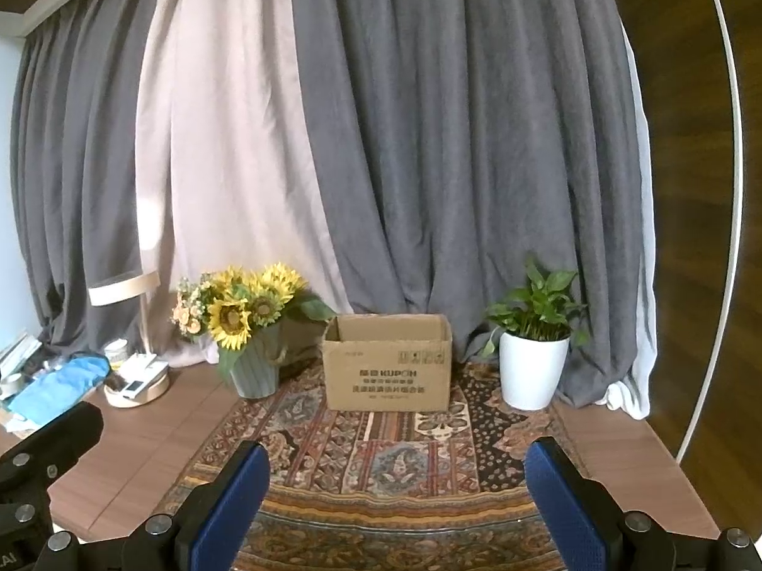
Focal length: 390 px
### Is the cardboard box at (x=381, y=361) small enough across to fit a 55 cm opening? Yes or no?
Yes

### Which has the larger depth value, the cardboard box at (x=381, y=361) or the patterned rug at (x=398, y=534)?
cardboard box

